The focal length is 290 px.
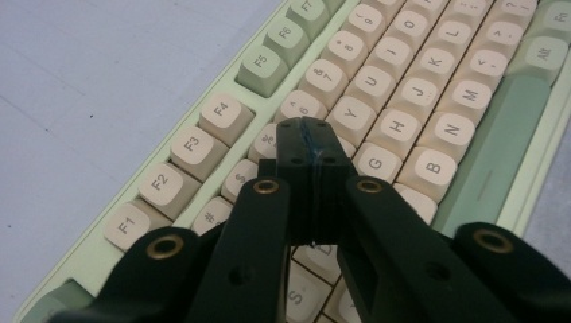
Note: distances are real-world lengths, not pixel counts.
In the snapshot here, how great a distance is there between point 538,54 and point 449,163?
6.8 cm

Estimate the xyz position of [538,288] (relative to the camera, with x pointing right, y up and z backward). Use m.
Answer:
(0.044, -0.022, -0.051)

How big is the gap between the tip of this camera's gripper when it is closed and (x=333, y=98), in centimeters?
3.3

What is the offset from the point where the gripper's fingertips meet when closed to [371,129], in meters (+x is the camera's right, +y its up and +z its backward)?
(0.031, 0.009, -0.015)

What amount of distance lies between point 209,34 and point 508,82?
0.557ft

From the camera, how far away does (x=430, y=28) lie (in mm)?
139

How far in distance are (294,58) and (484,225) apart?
102 millimetres

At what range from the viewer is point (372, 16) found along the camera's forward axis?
0.449 ft

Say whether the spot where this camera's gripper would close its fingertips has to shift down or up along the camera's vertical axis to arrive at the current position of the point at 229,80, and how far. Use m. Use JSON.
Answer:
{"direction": "up", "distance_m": 0.033}

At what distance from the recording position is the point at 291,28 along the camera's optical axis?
134mm

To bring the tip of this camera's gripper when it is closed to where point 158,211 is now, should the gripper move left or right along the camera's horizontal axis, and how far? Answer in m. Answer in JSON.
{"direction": "left", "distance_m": 0.053}

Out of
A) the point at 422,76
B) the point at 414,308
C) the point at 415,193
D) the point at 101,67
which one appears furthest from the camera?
the point at 101,67

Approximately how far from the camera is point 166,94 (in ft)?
0.582

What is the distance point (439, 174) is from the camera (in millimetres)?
109

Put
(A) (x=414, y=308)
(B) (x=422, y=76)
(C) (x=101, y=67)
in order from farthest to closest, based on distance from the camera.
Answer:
(C) (x=101, y=67) → (B) (x=422, y=76) → (A) (x=414, y=308)

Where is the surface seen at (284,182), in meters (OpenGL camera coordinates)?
(0.000, -0.005, -0.079)

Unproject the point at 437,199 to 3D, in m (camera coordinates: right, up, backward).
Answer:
(0.056, -0.014, -0.108)

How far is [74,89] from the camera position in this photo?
0.188 metres

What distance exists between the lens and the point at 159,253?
6.1 centimetres

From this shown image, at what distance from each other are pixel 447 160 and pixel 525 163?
0.034m

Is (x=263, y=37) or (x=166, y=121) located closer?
(x=263, y=37)

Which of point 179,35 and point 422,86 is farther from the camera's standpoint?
point 179,35

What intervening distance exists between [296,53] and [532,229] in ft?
0.422

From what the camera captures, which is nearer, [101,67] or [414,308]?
[414,308]

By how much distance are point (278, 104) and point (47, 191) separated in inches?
5.44

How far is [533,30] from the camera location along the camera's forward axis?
133 mm

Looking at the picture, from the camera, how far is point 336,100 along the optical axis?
0.414ft
